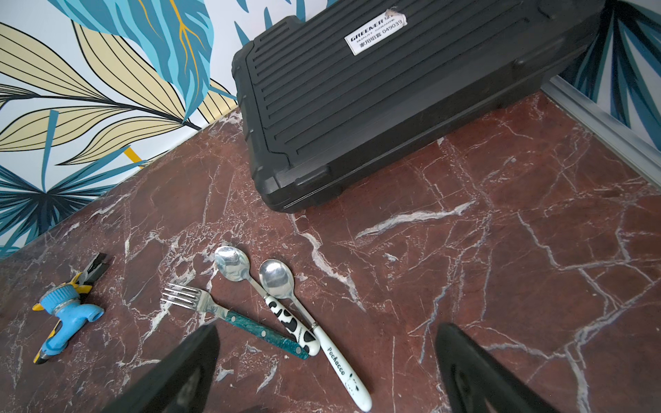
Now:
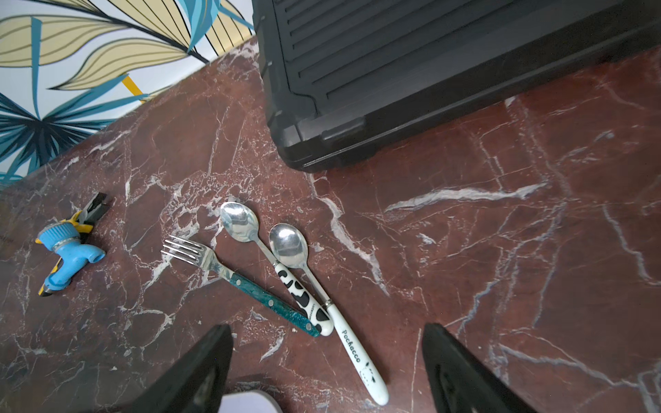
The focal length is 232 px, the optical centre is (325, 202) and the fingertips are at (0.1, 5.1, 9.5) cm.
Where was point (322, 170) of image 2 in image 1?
[301, 210]
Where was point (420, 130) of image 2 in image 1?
[375, 169]
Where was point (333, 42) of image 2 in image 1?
[299, 112]
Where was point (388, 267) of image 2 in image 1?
[362, 286]
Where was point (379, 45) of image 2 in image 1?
[333, 112]
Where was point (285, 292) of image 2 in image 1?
[276, 322]
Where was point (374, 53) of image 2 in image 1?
[329, 118]
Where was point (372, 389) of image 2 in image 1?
[357, 397]
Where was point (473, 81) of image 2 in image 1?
[404, 131]
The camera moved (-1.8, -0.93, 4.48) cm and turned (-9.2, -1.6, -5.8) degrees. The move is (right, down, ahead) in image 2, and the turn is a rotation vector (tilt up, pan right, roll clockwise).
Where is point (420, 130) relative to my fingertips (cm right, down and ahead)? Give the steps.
In image 1: (375, 169)
Lens distortion: small
Without the rotation = (375, 169) rotated by (9.2, 1.6, 5.8) degrees = (389, 135)
Shift in x = 389 - 420 = -31 px
Pixels from centre = 389 - 325 = 64 px
Depth = (focal length * move right - pixels from centre * move ahead) / shift = (232 * (-1.8) - 64 * 4.48) / (-31) = (-417.6 - 286.72) / (-31) = -704.32 / (-31) = 22.7 cm
Right of the camera: about 9.3 cm
Down from the camera: about -6.6 cm
From the fingertips = (right, down, depth) - fingertips = (9.3, -6.6, 22.7) - (0.1, 5.1, 9.5) = (9.2, -11.7, 13.2) cm
Is that point where the fingertips would close? no
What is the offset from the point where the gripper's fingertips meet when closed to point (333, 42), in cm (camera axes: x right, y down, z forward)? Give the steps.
In image 1: (299, 112)
Lens distortion: small, but non-square pixels can throw off triangulation
Depth by eye: about 20.8 cm
Right of the camera: about 0.7 cm
Down from the camera: about -13.4 cm
From the fingertips = (right, down, depth) - fingertips = (0.7, -13.4, 20.8) - (0.1, 5.1, 9.5) = (0.6, -18.5, 11.3) cm
Is that point where the fingertips would close? no
